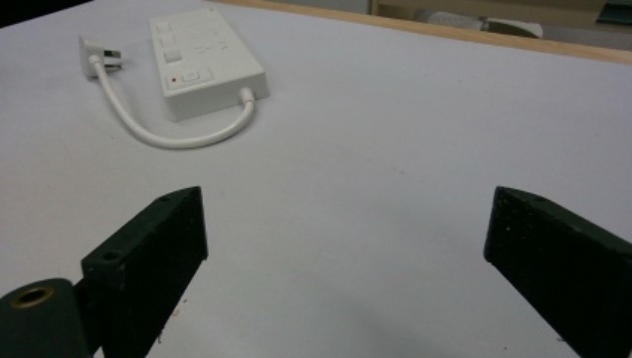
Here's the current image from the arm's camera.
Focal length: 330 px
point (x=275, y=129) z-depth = 25.7 cm
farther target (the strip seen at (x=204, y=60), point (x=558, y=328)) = The strip seen at (x=204, y=60)
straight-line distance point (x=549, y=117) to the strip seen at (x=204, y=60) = 29.5 cm
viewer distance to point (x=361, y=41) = 37.6 cm
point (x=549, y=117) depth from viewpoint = 25.0 cm
